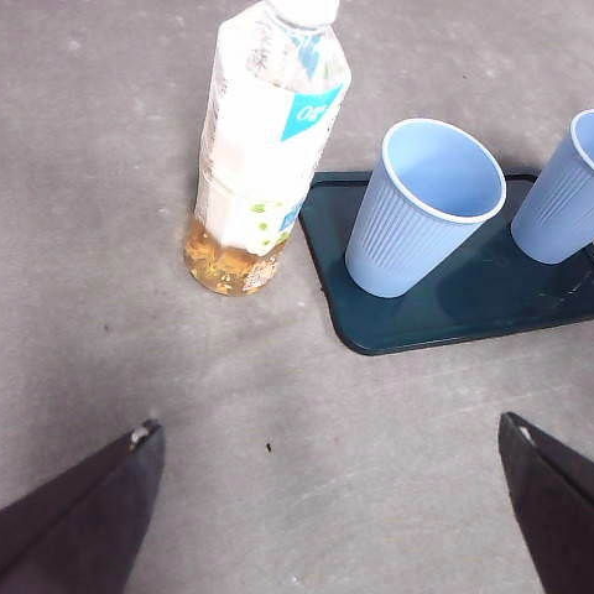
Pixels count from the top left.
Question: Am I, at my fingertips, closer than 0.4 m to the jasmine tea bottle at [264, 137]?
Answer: yes

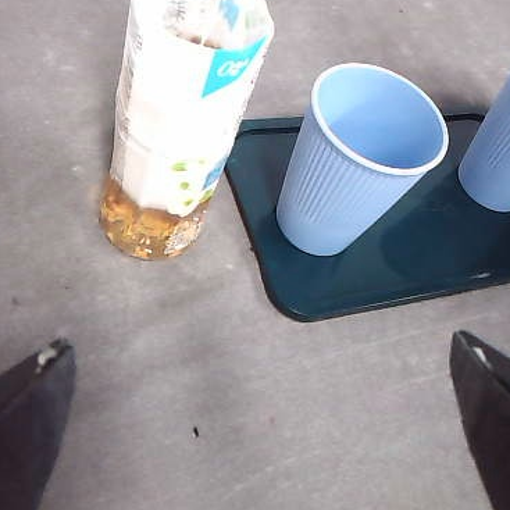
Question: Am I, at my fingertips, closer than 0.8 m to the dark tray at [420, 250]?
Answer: yes

